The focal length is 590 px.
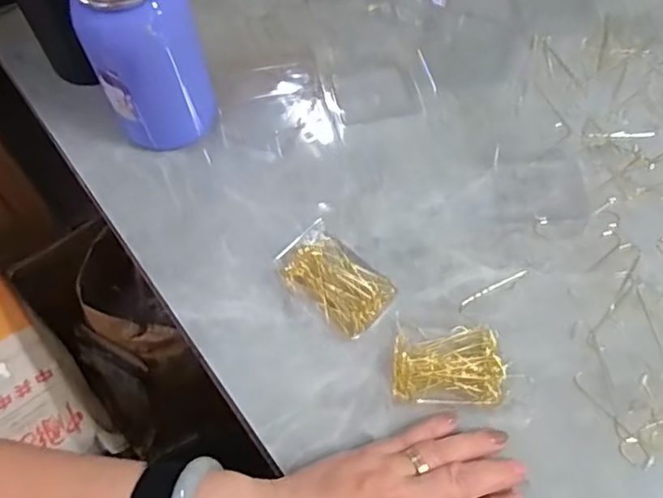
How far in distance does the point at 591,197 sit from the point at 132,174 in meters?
0.347

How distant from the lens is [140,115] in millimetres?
437

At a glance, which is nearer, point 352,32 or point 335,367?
point 335,367

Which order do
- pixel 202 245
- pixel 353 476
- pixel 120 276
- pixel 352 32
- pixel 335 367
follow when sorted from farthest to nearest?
pixel 120 276, pixel 352 32, pixel 202 245, pixel 335 367, pixel 353 476

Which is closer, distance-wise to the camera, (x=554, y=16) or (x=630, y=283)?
(x=630, y=283)

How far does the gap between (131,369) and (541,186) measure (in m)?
0.540

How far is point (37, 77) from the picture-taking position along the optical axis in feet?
1.707

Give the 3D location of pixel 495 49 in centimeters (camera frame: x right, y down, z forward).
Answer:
(14.3, -17.3, 51.7)

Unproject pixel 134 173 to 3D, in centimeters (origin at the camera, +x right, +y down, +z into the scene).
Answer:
(-15.2, -5.8, 45.7)

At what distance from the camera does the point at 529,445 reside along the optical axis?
1.175 feet

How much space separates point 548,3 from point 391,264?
1.028 ft

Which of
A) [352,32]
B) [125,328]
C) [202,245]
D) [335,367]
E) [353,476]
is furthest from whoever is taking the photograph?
[125,328]

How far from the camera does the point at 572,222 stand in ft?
1.413

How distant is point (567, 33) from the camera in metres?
0.526

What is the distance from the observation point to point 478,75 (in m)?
0.503

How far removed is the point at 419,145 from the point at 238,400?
236 millimetres

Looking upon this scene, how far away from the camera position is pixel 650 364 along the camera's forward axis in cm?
37.8

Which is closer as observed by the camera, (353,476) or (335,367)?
(353,476)

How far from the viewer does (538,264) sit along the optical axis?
16.38 inches

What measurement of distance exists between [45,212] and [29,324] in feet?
0.586

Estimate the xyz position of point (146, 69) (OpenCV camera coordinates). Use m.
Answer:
(-0.125, -0.122, 0.403)

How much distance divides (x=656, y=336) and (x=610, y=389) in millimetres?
51

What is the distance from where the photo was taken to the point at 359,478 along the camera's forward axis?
315 millimetres
